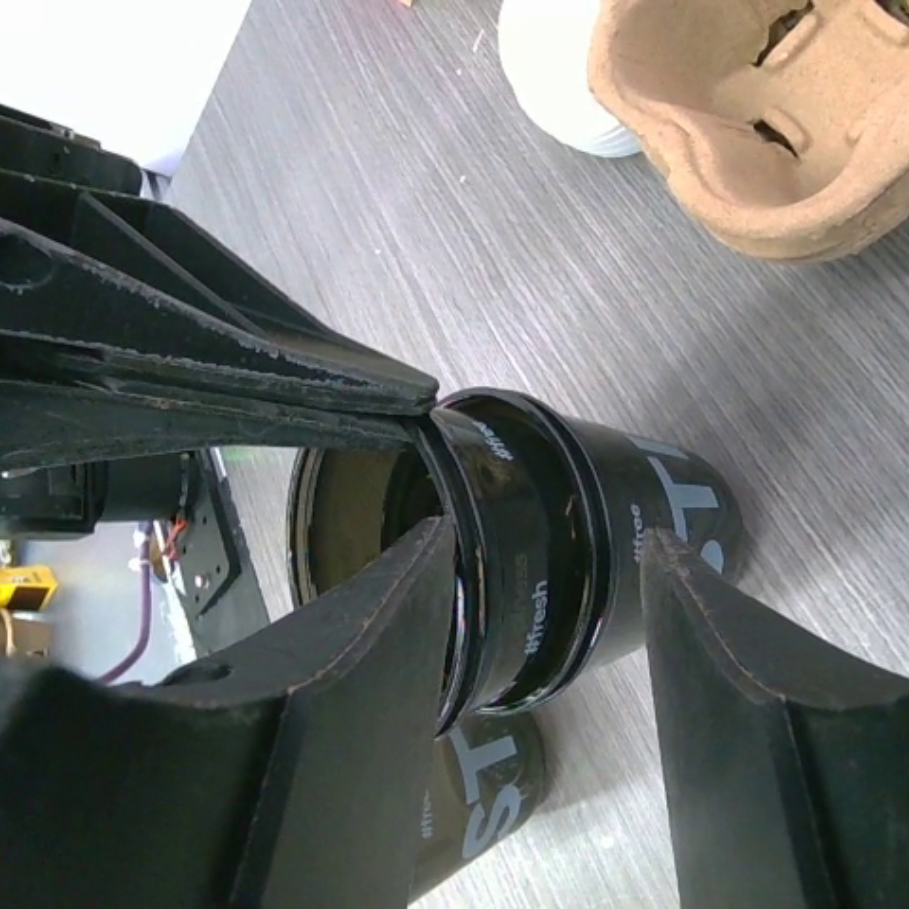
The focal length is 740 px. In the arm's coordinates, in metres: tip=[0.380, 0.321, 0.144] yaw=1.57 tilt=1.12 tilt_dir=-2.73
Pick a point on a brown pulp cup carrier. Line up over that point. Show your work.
Brown pulp cup carrier: at (798, 122)
Where the gripper would land: (796, 538)
Offset right in the picture ≈ 0.019 m
Offset up in the picture ≈ 0.123 m
Picture right, in the arm's axes = (cos(yaw), sin(yaw)) = (cos(1.57), sin(1.57)) = (0.001, 1.000)
Picture up, in the arm's axes = (-sin(yaw), cos(yaw)) = (-1.000, 0.001)
Move = offset right * picture right + offset up * picture up = 0.019 * (0.001, 1.000) + 0.123 * (-1.000, 0.001) = (-0.123, 0.019) m
Target = tip + move = (0.380, 0.321) + (-0.123, 0.019) = (0.257, 0.340) m
Length of the move = sqrt((-0.123)^2 + 0.019^2) = 0.124 m
Already lined up (within 0.02 m)? 0.124 >= 0.02, so no
